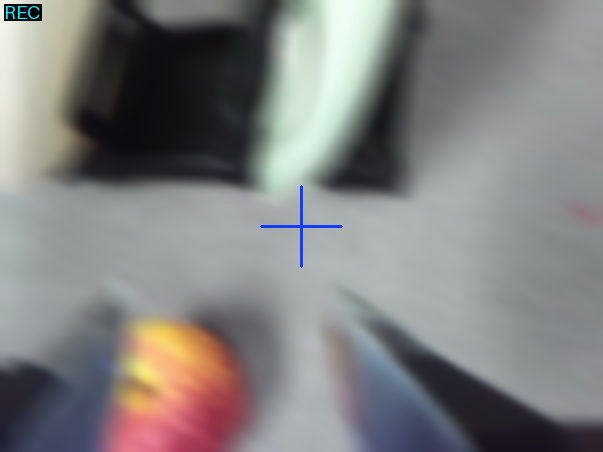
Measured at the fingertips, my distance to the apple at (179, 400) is 0.151 meters.
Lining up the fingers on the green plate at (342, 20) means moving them 0.036 meters right and 0.053 meters up.
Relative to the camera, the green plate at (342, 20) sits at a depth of 0.196 meters.
